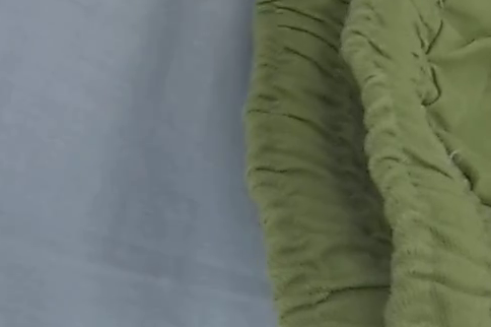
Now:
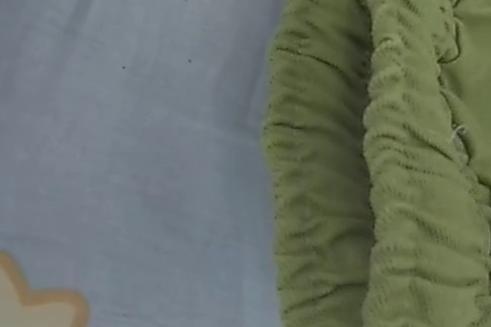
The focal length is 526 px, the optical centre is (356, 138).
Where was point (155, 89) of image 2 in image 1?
[22, 226]
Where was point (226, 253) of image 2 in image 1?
out of view
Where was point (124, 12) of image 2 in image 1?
out of view
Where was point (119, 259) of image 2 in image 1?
out of view
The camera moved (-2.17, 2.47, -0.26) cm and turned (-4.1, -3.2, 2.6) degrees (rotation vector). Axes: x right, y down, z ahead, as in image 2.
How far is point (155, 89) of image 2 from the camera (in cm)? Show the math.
Match in image 1: (22, 226)
Lens distortion: too large to triangulate
Depth by eye ≈ 10.6 cm
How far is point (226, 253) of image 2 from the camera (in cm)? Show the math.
Match in image 1: out of view, so can't triangulate
Depth by eye ≈ 12.3 cm
